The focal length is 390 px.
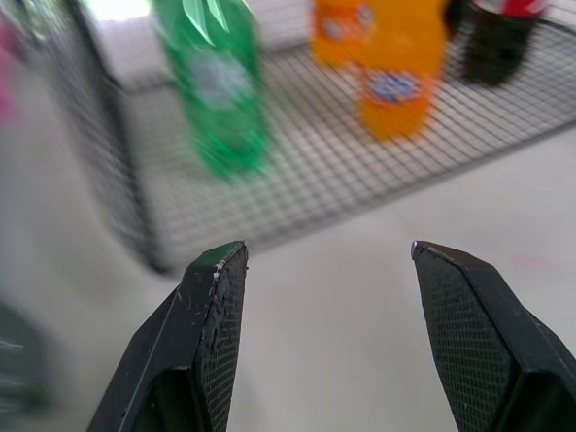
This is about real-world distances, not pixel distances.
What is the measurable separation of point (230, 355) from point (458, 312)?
0.153 feet

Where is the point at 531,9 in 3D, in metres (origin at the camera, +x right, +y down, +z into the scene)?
(0.201, -0.171, 0.310)

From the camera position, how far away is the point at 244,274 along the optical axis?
0.324 feet

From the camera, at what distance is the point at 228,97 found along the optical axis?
10.22 inches

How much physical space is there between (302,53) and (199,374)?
43.5 centimetres

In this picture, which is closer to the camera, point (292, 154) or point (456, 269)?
point (456, 269)

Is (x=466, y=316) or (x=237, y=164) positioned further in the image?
(x=237, y=164)

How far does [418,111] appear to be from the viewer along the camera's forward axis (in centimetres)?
29.8

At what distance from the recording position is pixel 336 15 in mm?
363

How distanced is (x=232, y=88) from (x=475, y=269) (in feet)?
0.710

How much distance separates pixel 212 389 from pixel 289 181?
248mm

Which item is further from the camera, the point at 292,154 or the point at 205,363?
the point at 292,154

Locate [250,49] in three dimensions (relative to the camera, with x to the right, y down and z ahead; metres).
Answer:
(-0.025, -0.109, 0.251)

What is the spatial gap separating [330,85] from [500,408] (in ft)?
1.215

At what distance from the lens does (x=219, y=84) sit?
0.831 feet

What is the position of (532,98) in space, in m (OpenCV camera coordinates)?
(0.229, -0.110, 0.351)

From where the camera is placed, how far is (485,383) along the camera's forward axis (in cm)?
6.4

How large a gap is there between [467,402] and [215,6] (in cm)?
24.5

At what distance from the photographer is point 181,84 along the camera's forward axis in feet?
0.890

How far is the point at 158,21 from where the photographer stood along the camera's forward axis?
0.261 meters

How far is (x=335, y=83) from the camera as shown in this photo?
39.5 centimetres
